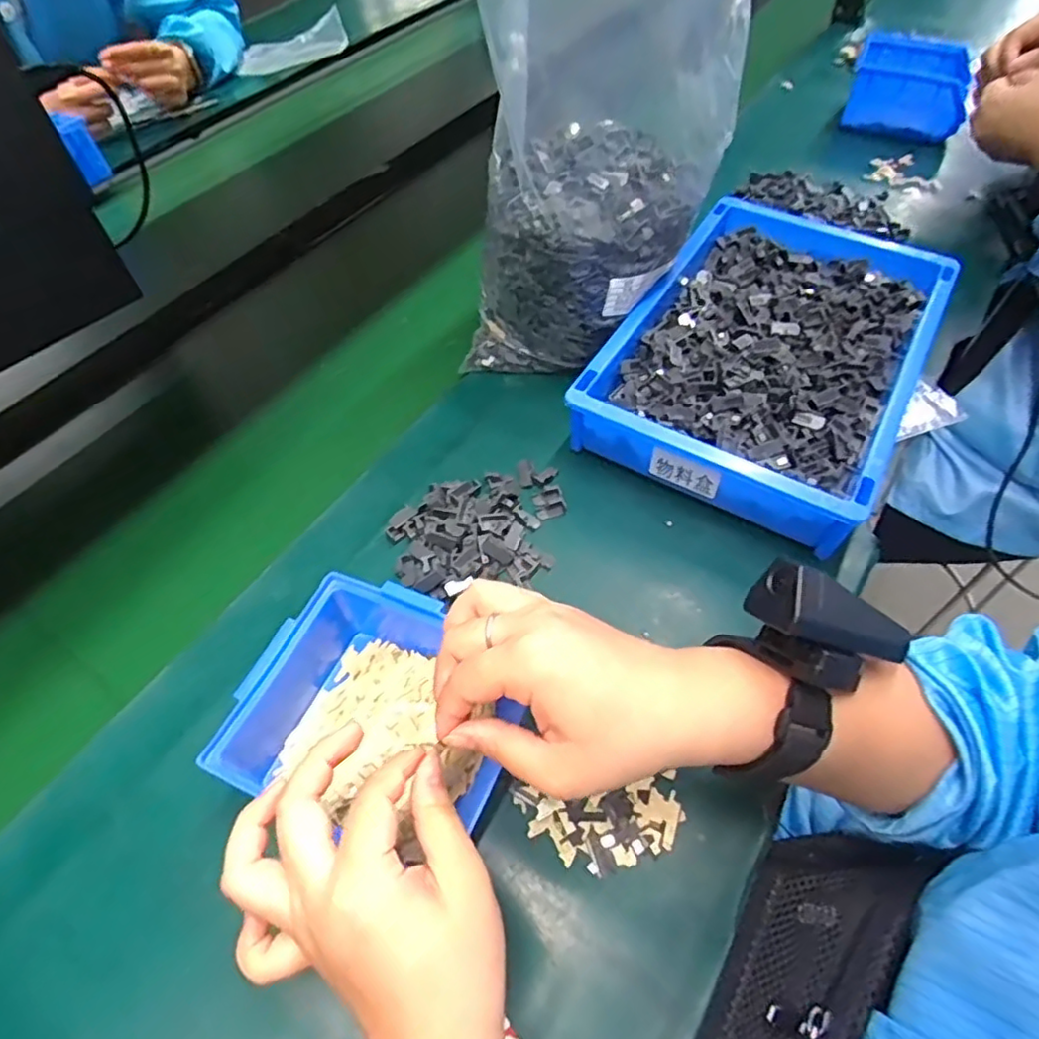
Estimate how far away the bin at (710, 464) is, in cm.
51.3
